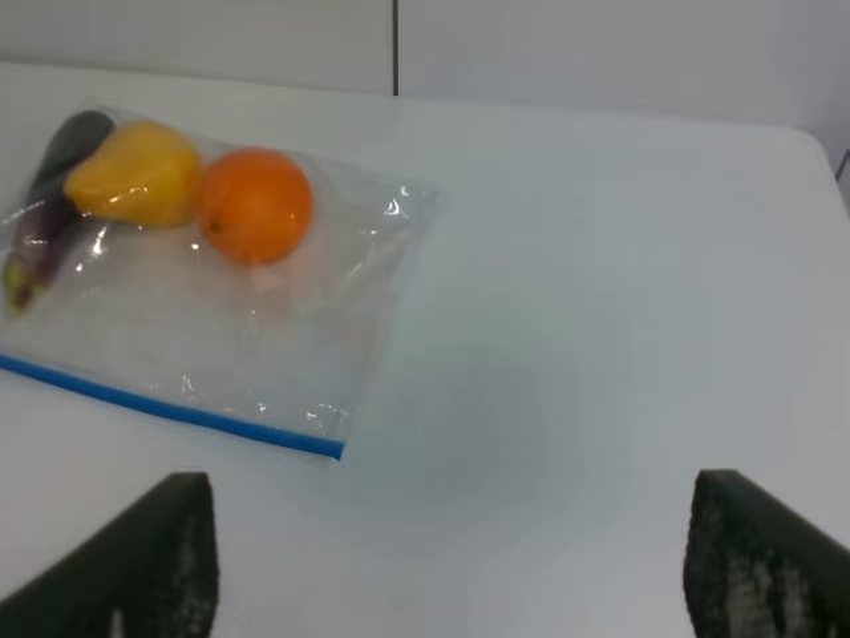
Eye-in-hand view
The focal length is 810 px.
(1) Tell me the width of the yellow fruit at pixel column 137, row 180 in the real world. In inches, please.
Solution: I'd estimate 2.8 in.
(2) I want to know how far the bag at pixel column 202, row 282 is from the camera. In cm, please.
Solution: Estimated at 52.6 cm.
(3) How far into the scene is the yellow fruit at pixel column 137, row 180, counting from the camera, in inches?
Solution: Maybe 20.3 in.
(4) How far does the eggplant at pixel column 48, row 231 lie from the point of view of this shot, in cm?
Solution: About 52.6 cm.
